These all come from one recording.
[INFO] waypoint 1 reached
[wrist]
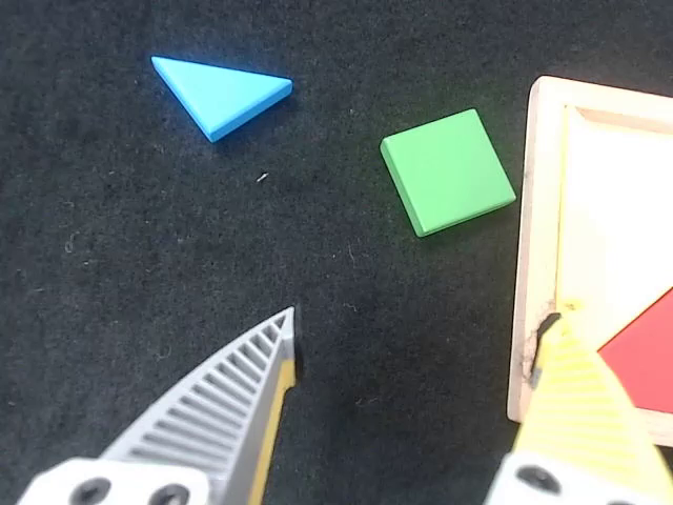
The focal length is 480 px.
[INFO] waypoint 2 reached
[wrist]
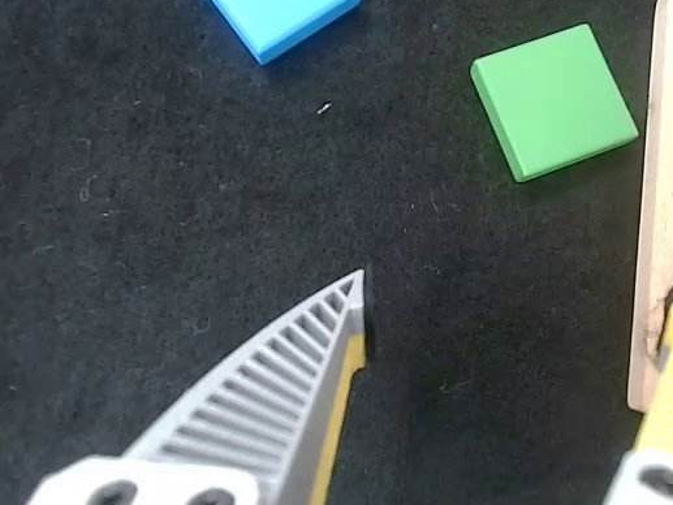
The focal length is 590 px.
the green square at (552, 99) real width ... 4 cm.
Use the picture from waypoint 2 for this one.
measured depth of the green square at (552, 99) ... 16 cm.
